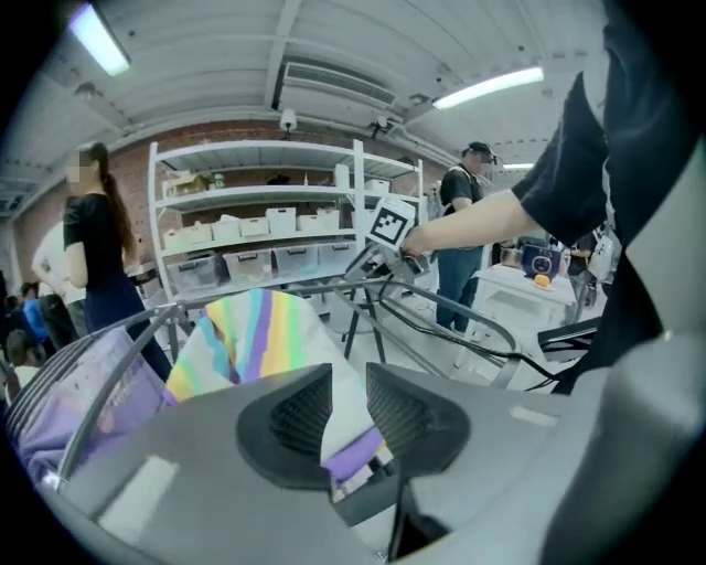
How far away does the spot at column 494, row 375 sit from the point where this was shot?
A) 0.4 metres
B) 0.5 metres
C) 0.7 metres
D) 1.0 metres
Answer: D
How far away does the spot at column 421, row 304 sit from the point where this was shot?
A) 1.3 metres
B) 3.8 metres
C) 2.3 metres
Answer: C
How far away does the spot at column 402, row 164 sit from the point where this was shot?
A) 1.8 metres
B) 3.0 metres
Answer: A
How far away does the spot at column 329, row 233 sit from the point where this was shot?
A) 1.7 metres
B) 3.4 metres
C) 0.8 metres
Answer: A
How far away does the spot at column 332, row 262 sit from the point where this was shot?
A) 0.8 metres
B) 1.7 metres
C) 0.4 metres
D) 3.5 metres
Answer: B
